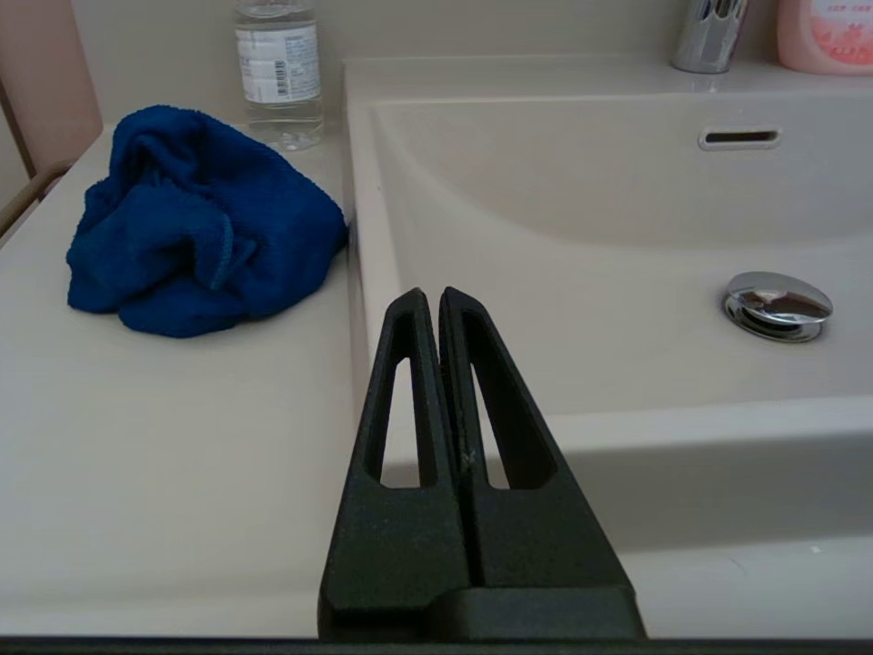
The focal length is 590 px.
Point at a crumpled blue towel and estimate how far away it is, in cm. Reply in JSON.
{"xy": [197, 223], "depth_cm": 26.6}
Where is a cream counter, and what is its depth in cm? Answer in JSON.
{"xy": [25, 437], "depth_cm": 25.5}
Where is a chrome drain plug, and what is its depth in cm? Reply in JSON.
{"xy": [777, 306], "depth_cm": 42.2}
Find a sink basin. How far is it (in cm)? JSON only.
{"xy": [580, 246], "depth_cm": 49.2}
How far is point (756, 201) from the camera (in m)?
0.488
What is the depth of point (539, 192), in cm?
47.5
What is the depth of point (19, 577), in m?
0.205
